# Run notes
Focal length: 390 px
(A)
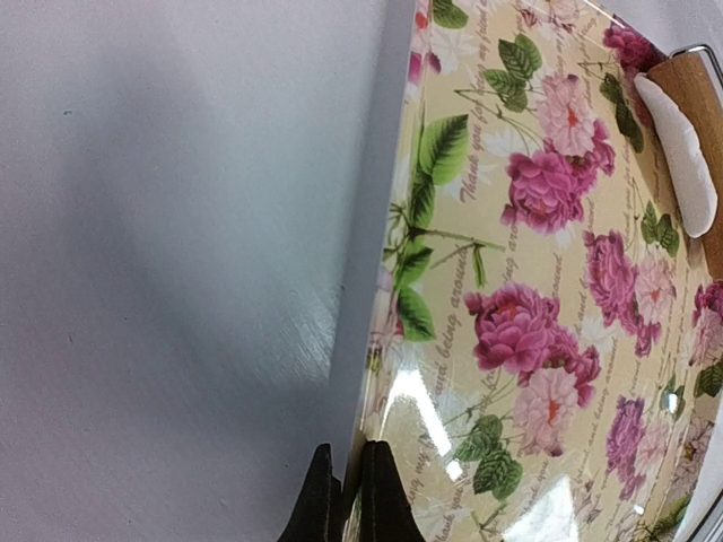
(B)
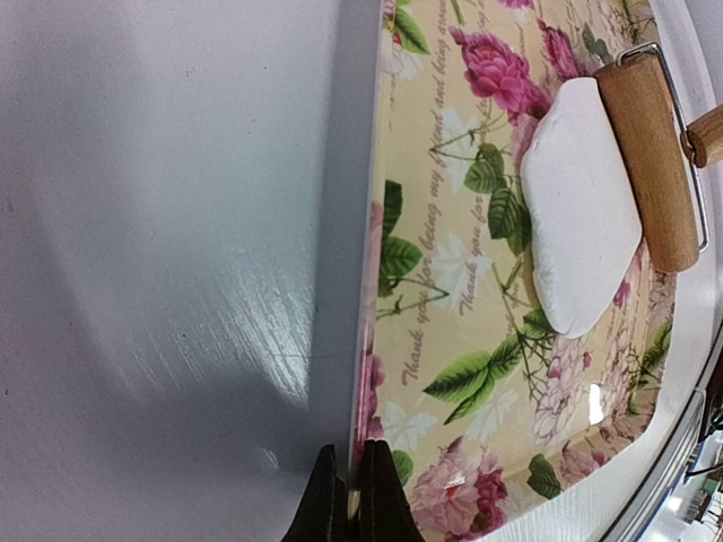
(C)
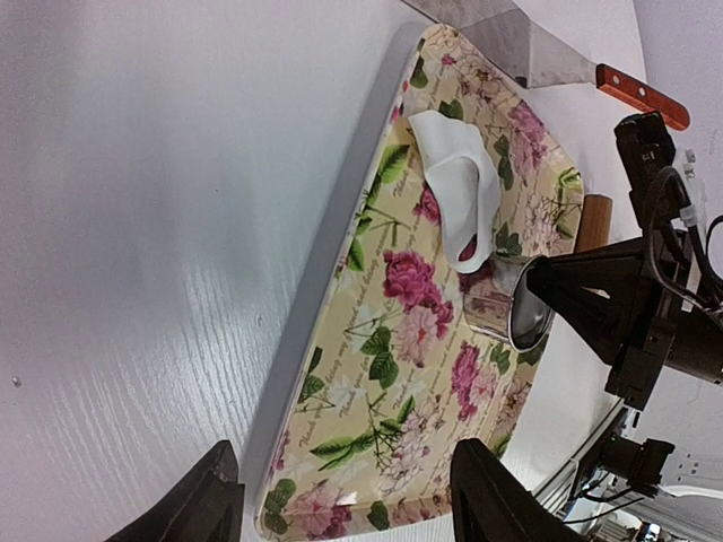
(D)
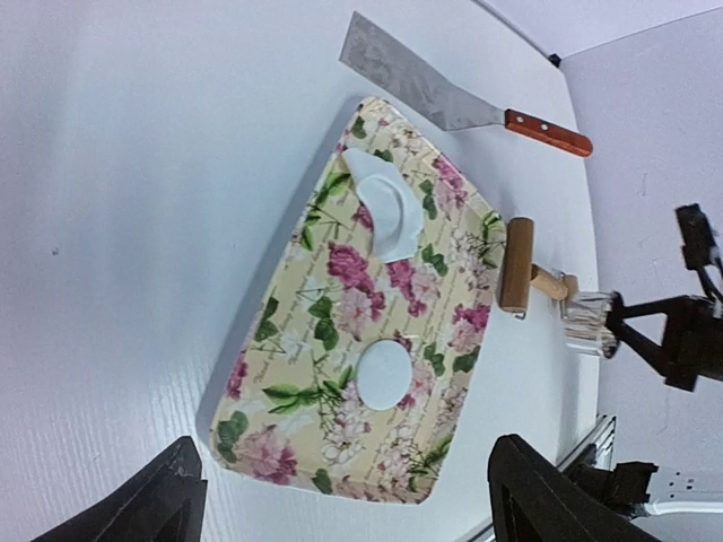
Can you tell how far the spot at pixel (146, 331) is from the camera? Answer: 0.194 m.
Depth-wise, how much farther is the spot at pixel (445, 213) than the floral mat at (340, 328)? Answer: 0.080 m.
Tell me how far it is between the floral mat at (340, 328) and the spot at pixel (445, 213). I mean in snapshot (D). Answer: 0.154 m.
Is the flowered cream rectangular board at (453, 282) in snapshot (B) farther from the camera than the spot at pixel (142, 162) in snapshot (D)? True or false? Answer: False.
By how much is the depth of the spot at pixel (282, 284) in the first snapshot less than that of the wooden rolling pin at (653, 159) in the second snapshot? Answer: 0.029 m.
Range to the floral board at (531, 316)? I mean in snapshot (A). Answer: 0.112 m.
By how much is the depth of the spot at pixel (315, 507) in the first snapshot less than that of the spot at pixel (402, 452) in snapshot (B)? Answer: 0.039 m.
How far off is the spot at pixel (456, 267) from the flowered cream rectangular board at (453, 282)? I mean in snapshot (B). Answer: 0.005 m.
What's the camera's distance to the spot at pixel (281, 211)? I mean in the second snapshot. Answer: 0.085 m.
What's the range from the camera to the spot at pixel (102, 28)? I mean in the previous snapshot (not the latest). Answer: 0.106 m.
